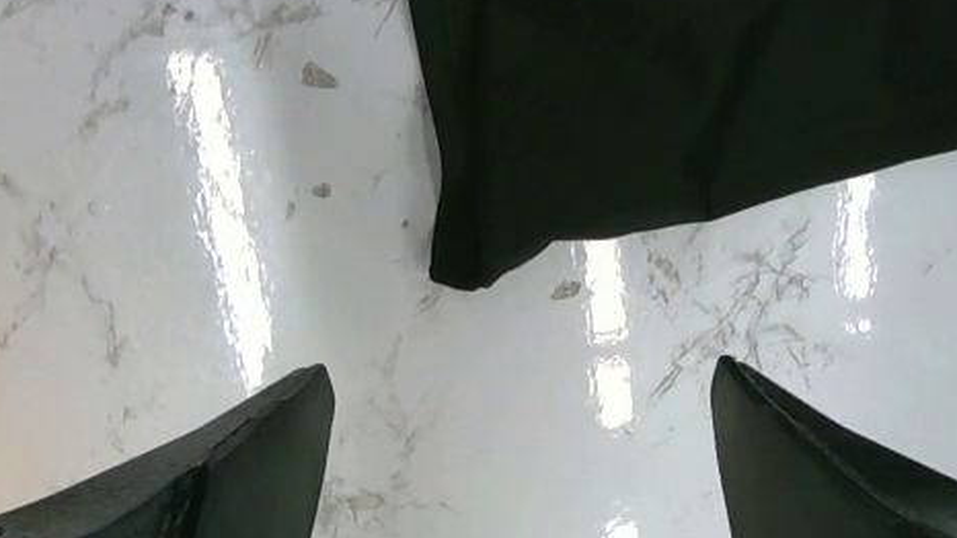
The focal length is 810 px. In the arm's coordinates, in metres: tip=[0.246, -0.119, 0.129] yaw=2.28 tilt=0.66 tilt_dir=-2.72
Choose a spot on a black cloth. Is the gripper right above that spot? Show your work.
Black cloth: pixel (701, 3)
Going straight down, the gripper lands at: (445, 255)
Error right in the image ≈ 0.081 m
Error up in the image ≈ 0.077 m
Image right, in the arm's axes = (cos(yaw), sin(yaw)) = (cos(2.28), sin(2.28)) = (-0.651, 0.759)
Image up, in the arm's axes = (-sin(yaw), cos(yaw)) = (-0.759, -0.651)
Move = error right × image right + error up × image up = 0.081 × (-0.651, 0.759) + 0.077 × (-0.759, -0.651) = (-0.111, 0.011) m
New position = tip + move = (0.246, -0.119) + (-0.111, 0.011) = (0.135, -0.108) m
Length of the move = √((-0.111)² + 0.011²) = 0.112 m
Lined up (within 0.02 m)? 0.112 ≥ 0.02, so no
